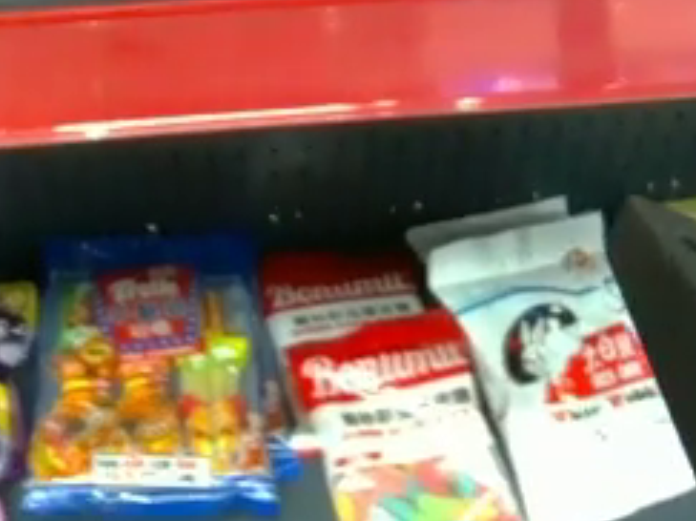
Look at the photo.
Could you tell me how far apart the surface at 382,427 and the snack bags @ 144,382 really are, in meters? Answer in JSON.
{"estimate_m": 0.159}
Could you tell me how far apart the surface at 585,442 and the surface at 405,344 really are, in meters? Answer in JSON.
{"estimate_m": 0.129}
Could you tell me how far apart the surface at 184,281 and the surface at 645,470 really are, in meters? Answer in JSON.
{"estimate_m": 0.332}
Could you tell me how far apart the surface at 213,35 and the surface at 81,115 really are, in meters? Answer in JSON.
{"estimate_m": 0.046}
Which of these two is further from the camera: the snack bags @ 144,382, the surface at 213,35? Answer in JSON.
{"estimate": "snack bags @ 144,382"}
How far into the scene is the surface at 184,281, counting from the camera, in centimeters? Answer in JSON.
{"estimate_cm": 67.7}
